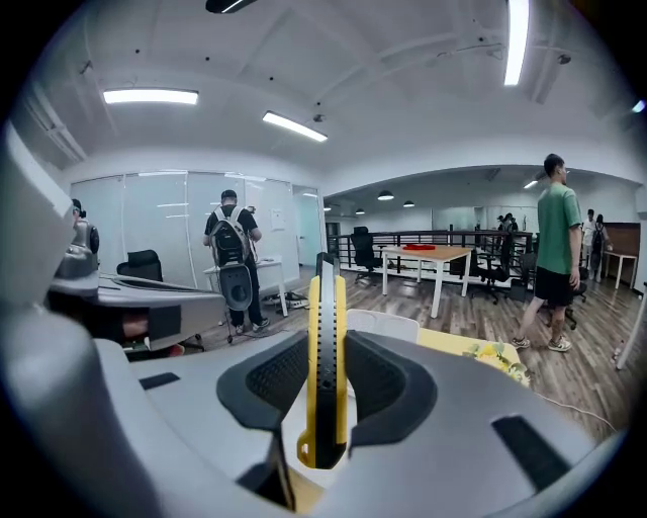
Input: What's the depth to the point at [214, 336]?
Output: 151cm.
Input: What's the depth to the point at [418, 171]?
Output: 264cm.
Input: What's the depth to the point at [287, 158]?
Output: 346cm.
